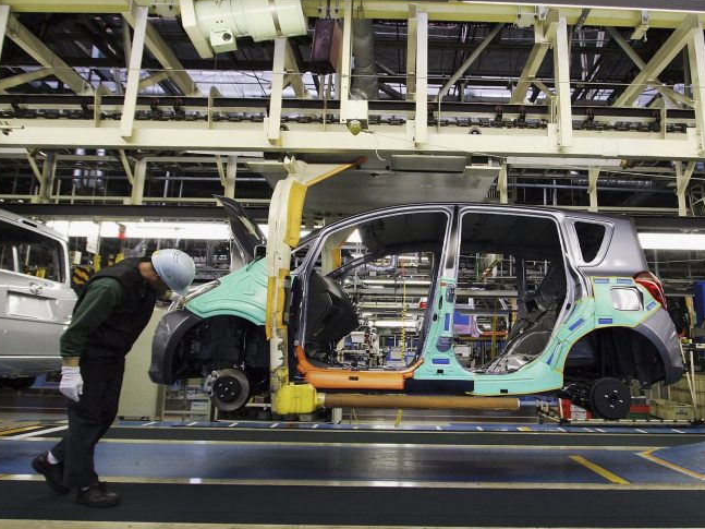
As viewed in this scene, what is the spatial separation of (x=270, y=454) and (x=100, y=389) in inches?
63.2

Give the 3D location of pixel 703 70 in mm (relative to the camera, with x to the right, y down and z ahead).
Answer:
(2892, -1594, 3397)

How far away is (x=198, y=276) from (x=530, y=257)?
7.57 meters

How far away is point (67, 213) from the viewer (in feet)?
19.2

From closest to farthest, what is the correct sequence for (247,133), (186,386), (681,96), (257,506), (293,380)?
(257,506), (293,380), (247,133), (681,96), (186,386)

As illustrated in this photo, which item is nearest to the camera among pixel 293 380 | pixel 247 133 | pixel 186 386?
pixel 293 380

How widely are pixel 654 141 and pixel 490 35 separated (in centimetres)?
194

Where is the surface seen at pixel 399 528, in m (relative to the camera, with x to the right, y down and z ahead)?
(0.23, 1.26, 2.03)

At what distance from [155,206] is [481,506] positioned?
5.07 metres

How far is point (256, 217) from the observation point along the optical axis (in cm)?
550

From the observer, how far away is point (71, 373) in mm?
2428

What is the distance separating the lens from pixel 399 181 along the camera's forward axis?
3.87m

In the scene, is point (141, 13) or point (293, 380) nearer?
point (293, 380)

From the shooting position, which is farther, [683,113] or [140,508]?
[683,113]

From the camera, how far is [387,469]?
3.18m

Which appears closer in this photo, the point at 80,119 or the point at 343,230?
the point at 343,230

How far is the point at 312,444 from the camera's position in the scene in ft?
13.4

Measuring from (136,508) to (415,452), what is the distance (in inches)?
87.4

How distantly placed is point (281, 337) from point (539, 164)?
2.66 metres

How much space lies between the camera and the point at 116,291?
8.23ft

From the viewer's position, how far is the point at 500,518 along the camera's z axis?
2126 mm

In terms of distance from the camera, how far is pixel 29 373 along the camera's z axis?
4213mm

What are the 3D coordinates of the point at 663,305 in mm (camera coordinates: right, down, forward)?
(2324, 309, 3023)
